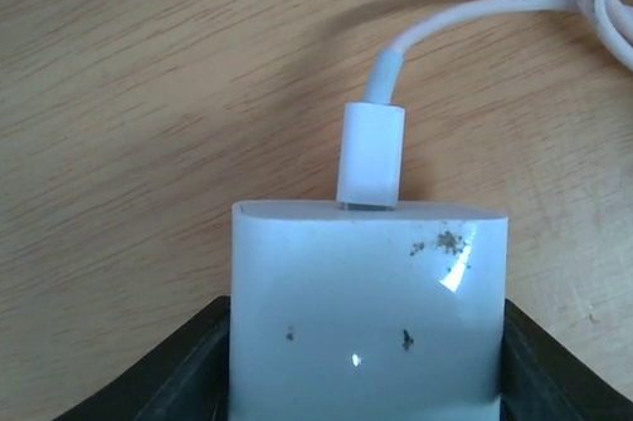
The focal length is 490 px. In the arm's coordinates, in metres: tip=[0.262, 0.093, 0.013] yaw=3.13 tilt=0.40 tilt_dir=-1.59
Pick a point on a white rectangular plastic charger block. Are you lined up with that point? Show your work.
White rectangular plastic charger block: at (368, 326)
Spot straight below the gripper: (362, 323)
Gap right in the picture ≈ 0.001 m
Gap up in the picture ≈ 0.010 m
Picture right, in the arm's axes = (cos(yaw), sin(yaw)) = (cos(3.13), sin(3.13)) = (-1.000, 0.012)
Picture up, in the arm's axes = (-sin(yaw), cos(yaw)) = (-0.012, -1.000)
Move = gap right × picture right + gap up × picture up = 0.001 × (-1.000, 0.012) + 0.010 × (-0.012, -1.000) = (-0.001, -0.010) m
Goal = tip + move = (0.262, 0.093) + (-0.001, -0.010) = (0.261, 0.083) m
Length of the move = √((-0.001)² + (-0.010)²) = 0.010 m
Lined up (within 0.02 m)? 0.010 < 0.02, so yes
